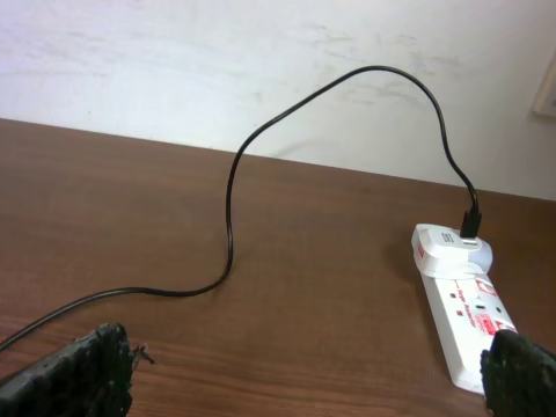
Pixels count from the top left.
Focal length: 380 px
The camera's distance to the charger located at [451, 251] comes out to 34.3 centimeters.
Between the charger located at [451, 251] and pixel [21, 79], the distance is 66.0 centimeters.
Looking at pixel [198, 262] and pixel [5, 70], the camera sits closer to pixel [198, 262].
